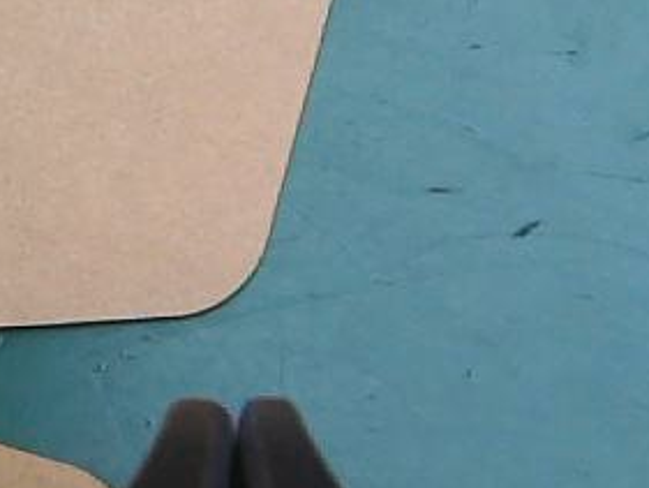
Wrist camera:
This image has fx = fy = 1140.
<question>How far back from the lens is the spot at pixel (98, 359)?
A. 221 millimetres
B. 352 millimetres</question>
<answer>A</answer>
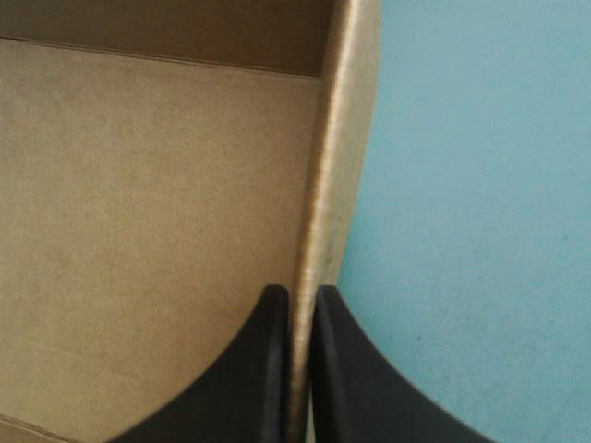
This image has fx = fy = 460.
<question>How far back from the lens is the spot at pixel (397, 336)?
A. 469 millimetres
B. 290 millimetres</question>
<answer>B</answer>
